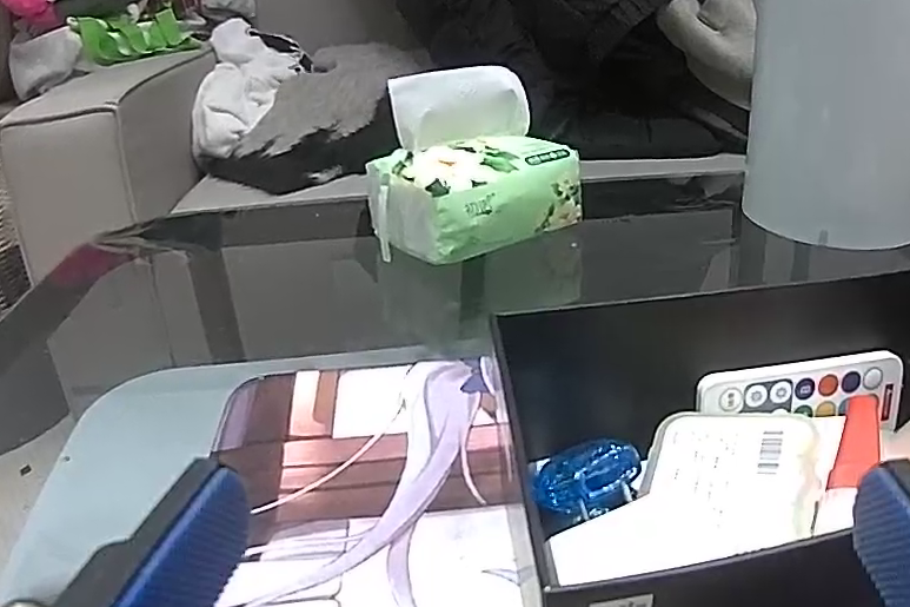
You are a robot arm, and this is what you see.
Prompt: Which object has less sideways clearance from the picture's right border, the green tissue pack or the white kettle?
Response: the white kettle

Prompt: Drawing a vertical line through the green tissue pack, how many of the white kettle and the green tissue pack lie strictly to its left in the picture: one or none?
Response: none

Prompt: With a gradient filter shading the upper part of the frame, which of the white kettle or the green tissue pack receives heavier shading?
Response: the white kettle

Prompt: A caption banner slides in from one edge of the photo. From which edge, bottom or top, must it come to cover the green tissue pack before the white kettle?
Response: bottom

